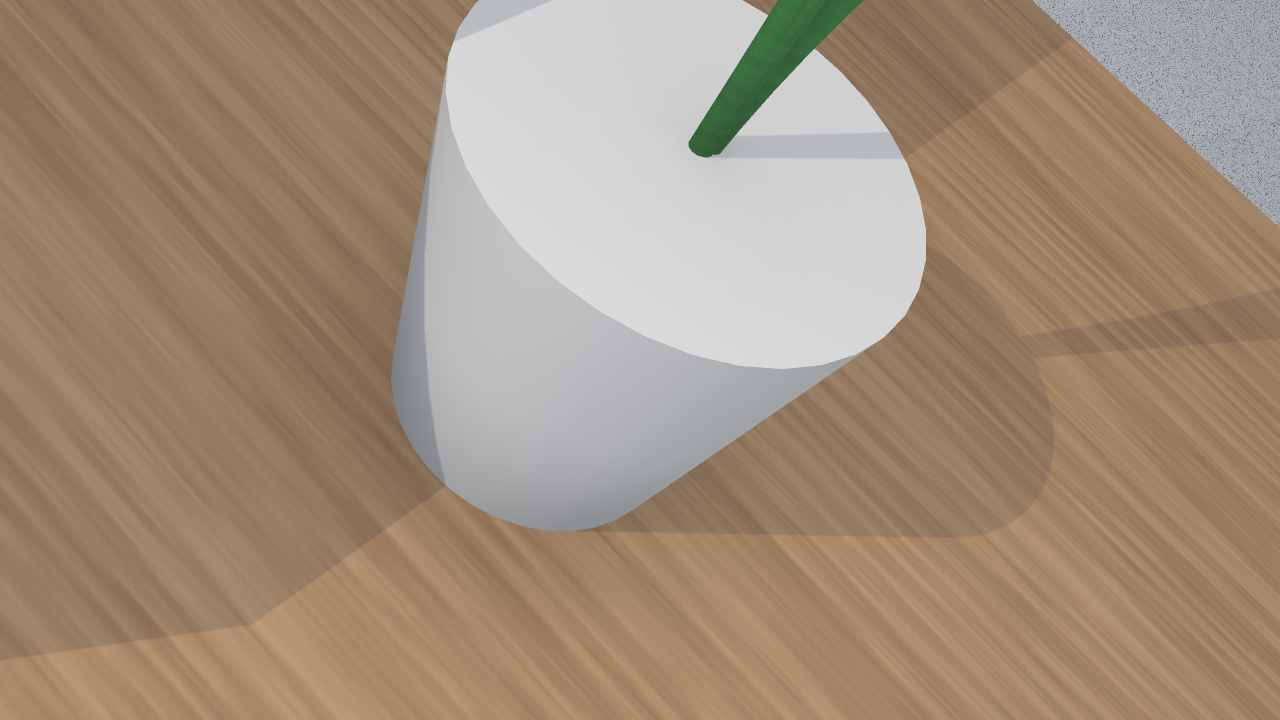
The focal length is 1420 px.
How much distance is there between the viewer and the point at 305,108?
0.307 m

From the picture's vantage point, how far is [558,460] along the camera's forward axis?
0.243 metres

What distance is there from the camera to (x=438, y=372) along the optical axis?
24.5 cm

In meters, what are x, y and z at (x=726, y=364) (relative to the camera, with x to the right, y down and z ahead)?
(0.013, 0.001, 0.208)

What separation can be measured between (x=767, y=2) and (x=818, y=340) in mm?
207

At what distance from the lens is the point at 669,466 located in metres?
0.248

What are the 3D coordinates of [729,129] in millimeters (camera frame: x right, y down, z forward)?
(14, -37, 227)

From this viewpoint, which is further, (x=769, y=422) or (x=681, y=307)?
(x=769, y=422)

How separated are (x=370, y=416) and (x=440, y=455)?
0.018 meters

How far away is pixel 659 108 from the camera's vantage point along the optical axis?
23.3 centimetres

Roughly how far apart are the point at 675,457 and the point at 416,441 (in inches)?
2.12

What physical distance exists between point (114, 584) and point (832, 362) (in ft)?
0.399

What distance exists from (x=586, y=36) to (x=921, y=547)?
0.138 meters

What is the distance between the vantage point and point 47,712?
8.54 inches

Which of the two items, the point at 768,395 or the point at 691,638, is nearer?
the point at 768,395

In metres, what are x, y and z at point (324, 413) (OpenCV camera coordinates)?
(-0.059, 0.010, 0.266)

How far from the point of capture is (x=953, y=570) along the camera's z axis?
30.9 cm

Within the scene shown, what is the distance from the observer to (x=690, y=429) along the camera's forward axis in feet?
0.755

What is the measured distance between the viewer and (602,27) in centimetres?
23.9

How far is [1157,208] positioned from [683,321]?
0.263 m

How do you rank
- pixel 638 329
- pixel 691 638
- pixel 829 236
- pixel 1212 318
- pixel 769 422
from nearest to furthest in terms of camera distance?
pixel 638 329, pixel 829 236, pixel 691 638, pixel 769 422, pixel 1212 318

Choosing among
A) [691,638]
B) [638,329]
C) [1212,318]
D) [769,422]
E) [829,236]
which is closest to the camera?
[638,329]
